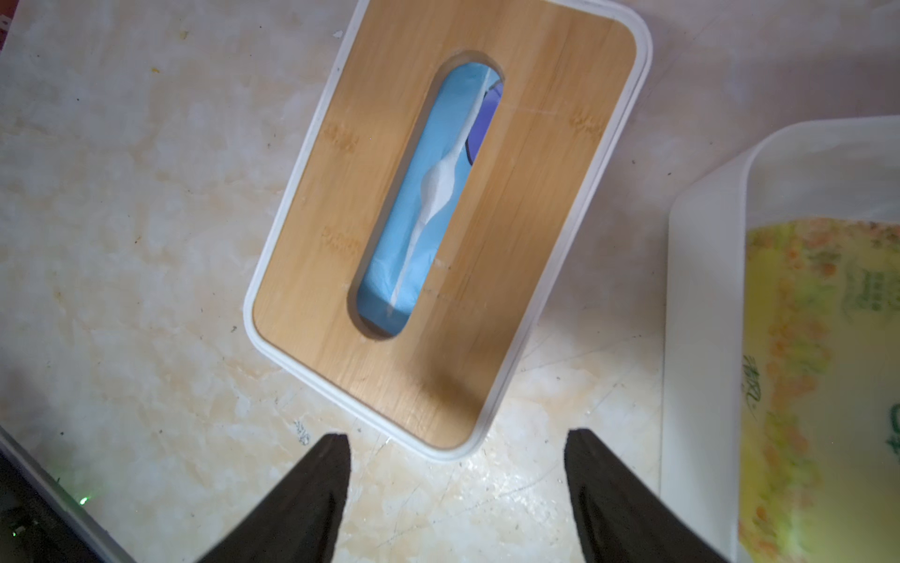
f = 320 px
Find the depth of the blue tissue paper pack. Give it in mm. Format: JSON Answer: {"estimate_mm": 136}
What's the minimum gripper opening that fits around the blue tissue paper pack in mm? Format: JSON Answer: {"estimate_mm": 26}
